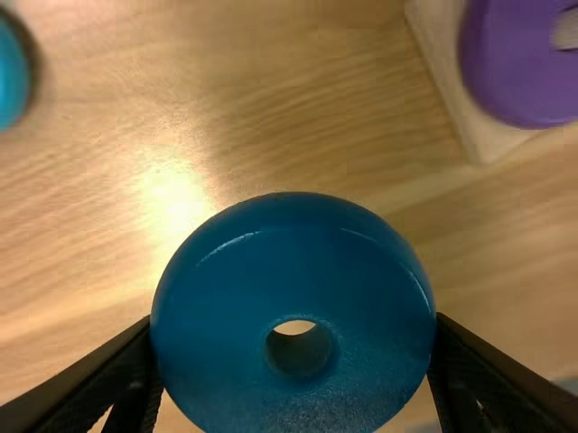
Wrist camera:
Input: Identify the one closer to the camera: pixel <368, 132> or pixel <170, 356>.
A: pixel <368, 132> B: pixel <170, 356>
Output: B
Input: What is the depth value of pixel <309, 188>?
A: 188 mm B: 91 mm
Output: A
Input: Is pixel <229, 187> nearer than 100 mm to the camera or not?
A: Yes B: No
Output: B
Input: closer to camera: pixel <387, 333> or pixel <42, 87>?
A: pixel <42, 87> B: pixel <387, 333>
Output: B
Input: What's the depth of pixel <141, 50> in this frame?
A: 85 mm B: 533 mm C: 157 mm D: 289 mm
Output: C
